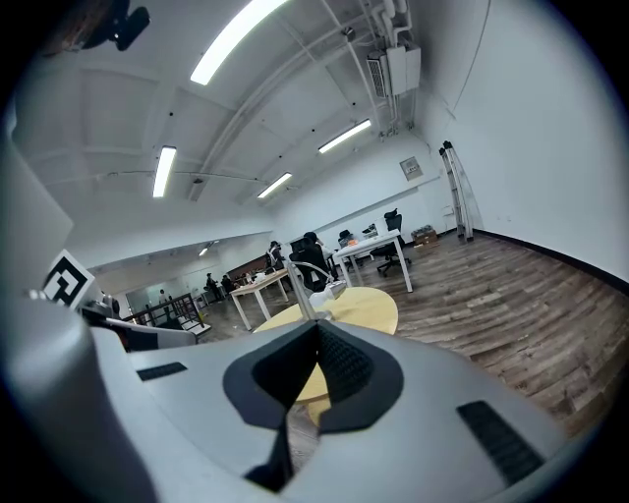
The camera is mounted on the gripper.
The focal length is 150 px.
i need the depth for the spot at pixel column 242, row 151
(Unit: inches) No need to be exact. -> 112 inches.
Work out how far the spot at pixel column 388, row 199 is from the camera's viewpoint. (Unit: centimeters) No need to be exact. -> 377 centimeters.
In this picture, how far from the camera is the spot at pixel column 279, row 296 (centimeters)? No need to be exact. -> 396 centimeters.
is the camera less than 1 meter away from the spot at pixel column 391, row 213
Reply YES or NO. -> NO.
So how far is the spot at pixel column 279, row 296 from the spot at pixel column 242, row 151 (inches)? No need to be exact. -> 149 inches.
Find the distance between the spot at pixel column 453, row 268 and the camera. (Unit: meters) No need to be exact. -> 1.59 meters.
